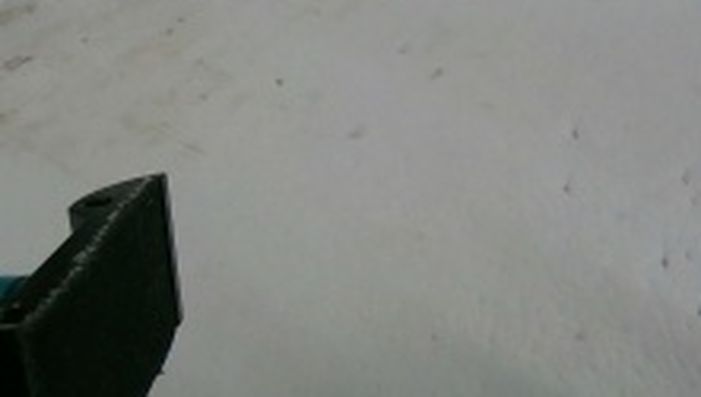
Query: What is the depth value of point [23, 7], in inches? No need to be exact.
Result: 9 inches
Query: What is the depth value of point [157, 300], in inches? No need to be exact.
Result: 4 inches
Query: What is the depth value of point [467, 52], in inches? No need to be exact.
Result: 8 inches
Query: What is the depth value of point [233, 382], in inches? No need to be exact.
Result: 5 inches
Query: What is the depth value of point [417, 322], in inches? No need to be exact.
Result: 6 inches
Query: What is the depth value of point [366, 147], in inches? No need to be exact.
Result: 7 inches
